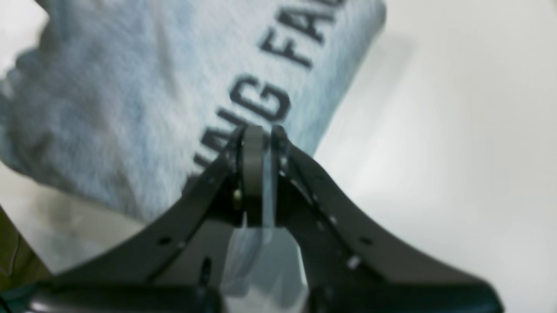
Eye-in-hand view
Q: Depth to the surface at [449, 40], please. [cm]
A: 16 centimetres.
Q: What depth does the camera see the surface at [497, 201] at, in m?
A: 0.15 metres.
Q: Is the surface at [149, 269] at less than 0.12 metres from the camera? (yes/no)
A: Yes.
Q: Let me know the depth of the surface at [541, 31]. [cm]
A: 16 centimetres.
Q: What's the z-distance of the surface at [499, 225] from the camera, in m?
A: 0.15 metres.
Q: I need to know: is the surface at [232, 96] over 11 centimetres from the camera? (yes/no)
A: Yes.
